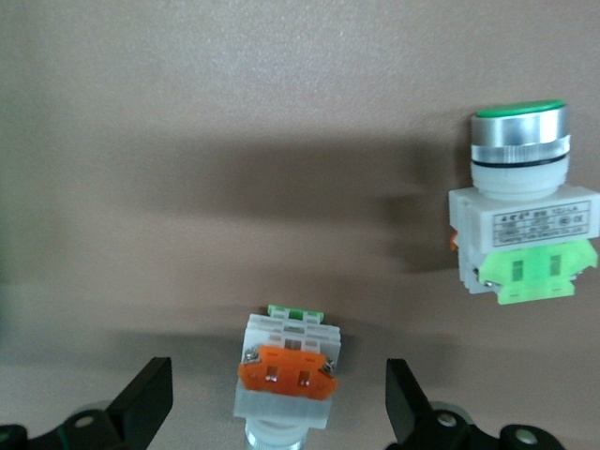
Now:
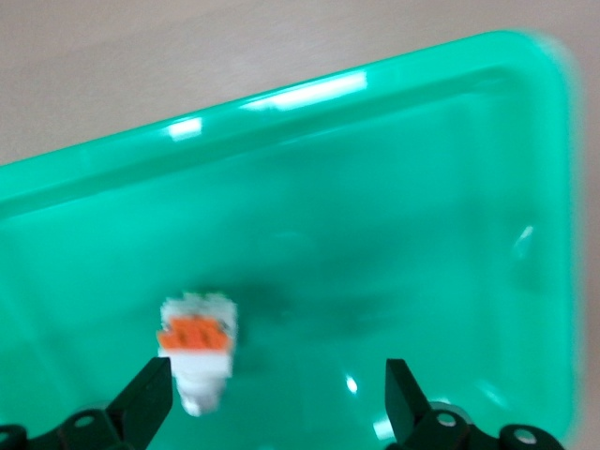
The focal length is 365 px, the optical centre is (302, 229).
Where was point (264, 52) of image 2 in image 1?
out of view
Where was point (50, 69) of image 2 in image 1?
out of view
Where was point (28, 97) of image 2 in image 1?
out of view
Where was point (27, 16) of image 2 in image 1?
out of view
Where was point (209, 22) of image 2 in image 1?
out of view
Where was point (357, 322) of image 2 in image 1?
out of view
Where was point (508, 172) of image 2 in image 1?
out of view
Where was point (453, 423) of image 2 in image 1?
on the gripper
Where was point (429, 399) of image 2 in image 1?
on the gripper
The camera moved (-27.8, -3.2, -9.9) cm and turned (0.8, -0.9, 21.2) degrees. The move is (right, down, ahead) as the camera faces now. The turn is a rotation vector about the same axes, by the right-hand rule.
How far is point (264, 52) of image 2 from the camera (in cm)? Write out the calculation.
In image 1: out of view, so can't triangulate
Estimated depth ≈ 17.7 cm
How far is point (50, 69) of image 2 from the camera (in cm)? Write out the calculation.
In image 1: out of view, so can't triangulate
Estimated depth ≈ 17.2 cm
